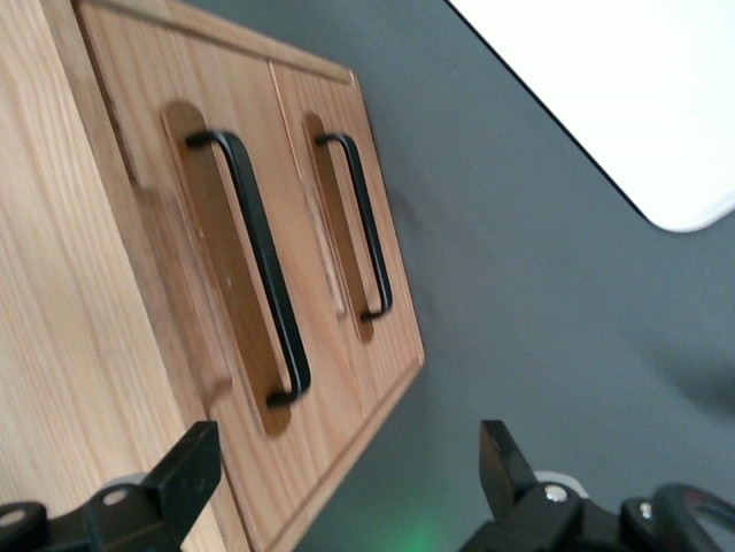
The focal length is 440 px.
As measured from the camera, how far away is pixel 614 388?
46.5 centimetres

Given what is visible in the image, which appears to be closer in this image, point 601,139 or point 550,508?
point 550,508

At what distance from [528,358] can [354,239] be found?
24.3 cm

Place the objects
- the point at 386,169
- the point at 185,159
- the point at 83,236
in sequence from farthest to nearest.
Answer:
the point at 386,169 → the point at 185,159 → the point at 83,236

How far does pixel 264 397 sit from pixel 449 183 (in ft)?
1.01

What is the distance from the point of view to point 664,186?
39.6cm

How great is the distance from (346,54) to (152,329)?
39.0cm

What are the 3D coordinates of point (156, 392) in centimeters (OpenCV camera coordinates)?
(-11.0, 5.9, 22.3)

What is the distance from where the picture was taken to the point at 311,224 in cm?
35.7

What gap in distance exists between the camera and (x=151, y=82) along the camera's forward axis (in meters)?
0.24

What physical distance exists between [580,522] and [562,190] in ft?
1.31

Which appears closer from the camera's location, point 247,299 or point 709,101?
point 247,299

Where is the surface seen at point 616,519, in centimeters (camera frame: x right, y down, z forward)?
(5.3, 5.3, 9.5)

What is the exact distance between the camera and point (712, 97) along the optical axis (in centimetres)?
36.8

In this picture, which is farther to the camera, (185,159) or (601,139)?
(601,139)

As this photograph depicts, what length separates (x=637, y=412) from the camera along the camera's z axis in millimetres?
462

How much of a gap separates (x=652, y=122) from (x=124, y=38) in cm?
40.9

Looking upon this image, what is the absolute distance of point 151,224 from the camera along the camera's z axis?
0.734 feet

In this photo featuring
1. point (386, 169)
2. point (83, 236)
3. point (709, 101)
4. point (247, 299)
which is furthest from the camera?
point (386, 169)

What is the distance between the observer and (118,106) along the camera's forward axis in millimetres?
217

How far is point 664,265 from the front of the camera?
41.6 cm

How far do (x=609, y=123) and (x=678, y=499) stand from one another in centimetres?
39.2

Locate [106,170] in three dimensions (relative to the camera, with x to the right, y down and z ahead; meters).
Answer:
(-0.124, -0.049, 0.205)
